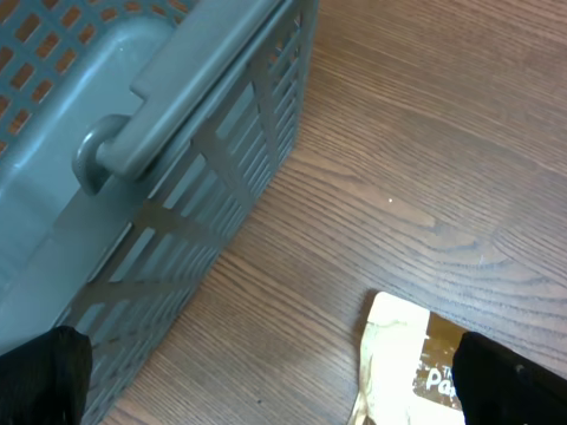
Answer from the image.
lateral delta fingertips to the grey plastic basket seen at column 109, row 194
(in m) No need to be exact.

Left: 0.05 m

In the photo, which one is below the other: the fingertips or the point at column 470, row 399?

The point at column 470, row 399

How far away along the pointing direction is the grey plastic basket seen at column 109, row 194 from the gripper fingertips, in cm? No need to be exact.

Approximately 4 cm

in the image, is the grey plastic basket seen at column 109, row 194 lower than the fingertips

No

